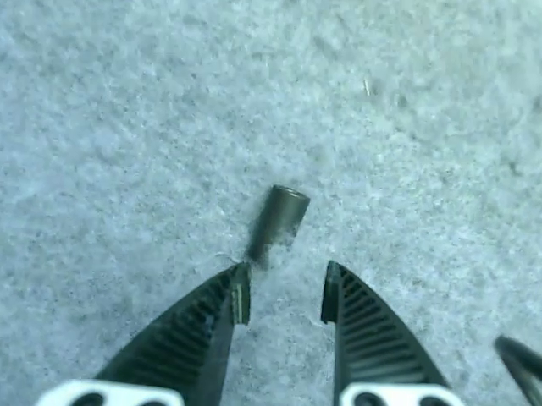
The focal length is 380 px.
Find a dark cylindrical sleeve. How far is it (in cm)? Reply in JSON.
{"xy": [281, 219], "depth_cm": 16.7}
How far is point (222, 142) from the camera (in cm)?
17.7
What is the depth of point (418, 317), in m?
0.185
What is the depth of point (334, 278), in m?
0.119
